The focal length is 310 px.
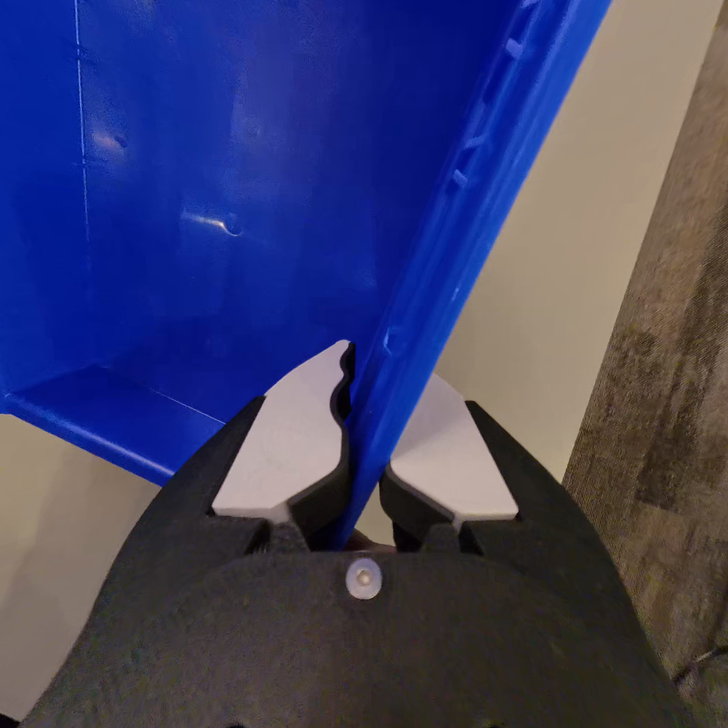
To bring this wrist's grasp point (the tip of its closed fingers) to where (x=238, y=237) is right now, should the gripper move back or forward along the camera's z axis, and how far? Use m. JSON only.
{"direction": "forward", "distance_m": 0.021}

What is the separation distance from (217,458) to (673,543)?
139.5 centimetres

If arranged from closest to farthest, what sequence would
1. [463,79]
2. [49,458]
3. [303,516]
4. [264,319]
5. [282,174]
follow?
1. [303,516]
2. [463,79]
3. [282,174]
4. [264,319]
5. [49,458]

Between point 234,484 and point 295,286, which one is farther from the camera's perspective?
point 295,286

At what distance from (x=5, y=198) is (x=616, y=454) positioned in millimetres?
1288

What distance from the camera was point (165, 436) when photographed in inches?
7.31

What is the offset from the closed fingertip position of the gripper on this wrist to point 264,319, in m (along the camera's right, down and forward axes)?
(-0.059, -0.018, 0.032)

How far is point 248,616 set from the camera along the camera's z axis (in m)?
0.046

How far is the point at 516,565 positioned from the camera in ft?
0.183

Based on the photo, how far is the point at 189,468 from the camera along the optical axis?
0.072 meters

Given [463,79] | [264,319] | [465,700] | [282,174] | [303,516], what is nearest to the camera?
[465,700]

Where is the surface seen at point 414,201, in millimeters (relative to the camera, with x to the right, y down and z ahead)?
(24, -76, 144)

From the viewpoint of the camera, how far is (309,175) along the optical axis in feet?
0.491

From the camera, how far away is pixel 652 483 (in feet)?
3.062

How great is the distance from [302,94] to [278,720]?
0.196 metres

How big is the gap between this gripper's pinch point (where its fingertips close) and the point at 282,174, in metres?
0.096

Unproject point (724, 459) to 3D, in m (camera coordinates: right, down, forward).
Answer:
(1.090, 0.288, 0.922)

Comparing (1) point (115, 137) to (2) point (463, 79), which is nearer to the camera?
(2) point (463, 79)

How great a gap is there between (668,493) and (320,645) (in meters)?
1.335

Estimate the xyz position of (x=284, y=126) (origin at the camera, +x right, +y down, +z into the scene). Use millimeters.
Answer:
(-38, -113, 145)

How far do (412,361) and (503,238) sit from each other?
0.204m

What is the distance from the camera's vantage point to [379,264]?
15.5 centimetres

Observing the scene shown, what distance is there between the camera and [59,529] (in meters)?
0.235

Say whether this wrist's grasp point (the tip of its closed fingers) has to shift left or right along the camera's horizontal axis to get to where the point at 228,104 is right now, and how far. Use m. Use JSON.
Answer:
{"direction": "left", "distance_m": 0.066}

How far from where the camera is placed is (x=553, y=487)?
0.069 meters

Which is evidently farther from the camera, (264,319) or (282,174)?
(264,319)

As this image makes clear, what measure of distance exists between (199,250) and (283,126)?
78mm
